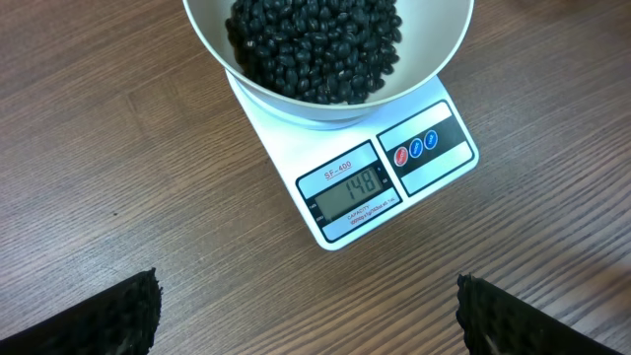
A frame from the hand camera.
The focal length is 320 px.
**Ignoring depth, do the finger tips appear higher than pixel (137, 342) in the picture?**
Yes.

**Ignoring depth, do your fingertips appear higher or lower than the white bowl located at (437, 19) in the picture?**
Lower.

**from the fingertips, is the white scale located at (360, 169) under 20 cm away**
Yes.

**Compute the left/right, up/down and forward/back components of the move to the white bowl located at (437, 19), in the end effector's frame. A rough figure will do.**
8 cm right, 7 cm up, 16 cm forward.

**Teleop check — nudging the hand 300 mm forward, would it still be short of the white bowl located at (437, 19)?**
No.

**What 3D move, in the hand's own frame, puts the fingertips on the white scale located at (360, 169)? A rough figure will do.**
3 cm right, 3 cm down, 15 cm forward.

